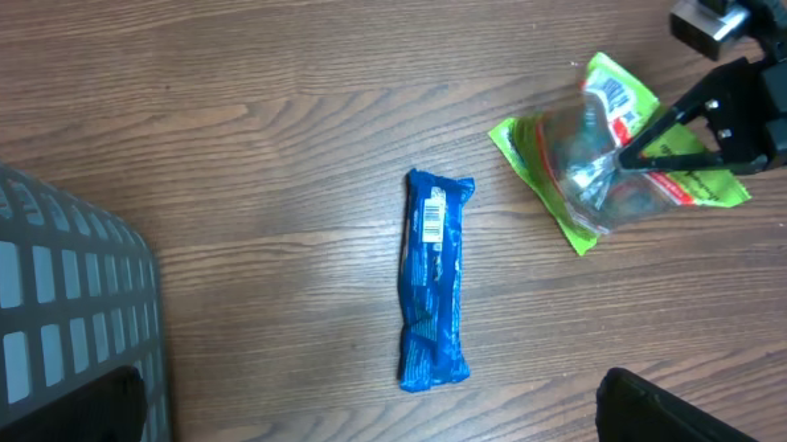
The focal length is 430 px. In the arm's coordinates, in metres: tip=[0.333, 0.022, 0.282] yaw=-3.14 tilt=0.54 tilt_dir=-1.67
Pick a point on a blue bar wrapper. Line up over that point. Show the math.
Blue bar wrapper: pixel (433, 365)
Where the gripper would land: (344, 303)
Offset right in the picture: about 0.077 m
Offset up in the picture: about -0.051 m
Picture right, in the arm's axes = (cos(yaw), sin(yaw)) = (cos(-3.14), sin(-3.14)) = (-1.000, -0.002)
Picture up, in the arm's axes = (-sin(yaw), cos(yaw)) = (0.002, -1.000)
Move = offset right * picture right + offset up * picture up = 0.077 * (-1.000, -0.002) + (-0.051) * (0.002, -1.000) = (-0.077, 0.051) m
Target = tip + move = (0.333, 0.022) + (-0.077, 0.051) = (0.256, 0.073) m
Distance to move = sqrt((-0.077)^2 + 0.051^2) = 0.092 m
Lined up before the move (within 0.02 m)? 0.092 >= 0.02, so no
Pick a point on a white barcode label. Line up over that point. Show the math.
White barcode label: pixel (433, 204)
Where the gripper would land: (344, 303)
Offset right in the picture: about 0.075 m
Offset up in the picture: about 0.087 m
Picture right, in the arm's axes = (cos(yaw), sin(yaw)) = (cos(-3.14), sin(-3.14)) = (-1.000, -0.002)
Picture up, in the arm's axes = (-sin(yaw), cos(yaw)) = (0.002, -1.000)
Move = offset right * picture right + offset up * picture up = 0.075 * (-1.000, -0.002) + 0.087 * (0.002, -1.000) = (-0.075, -0.087) m
Target = tip + move = (0.333, 0.022) + (-0.075, -0.087) = (0.258, -0.065) m
Distance to move = sqrt((-0.075)^2 + (-0.087)^2) = 0.115 m
Lined up before the move (within 0.02 m)? 0.115 >= 0.02, so no
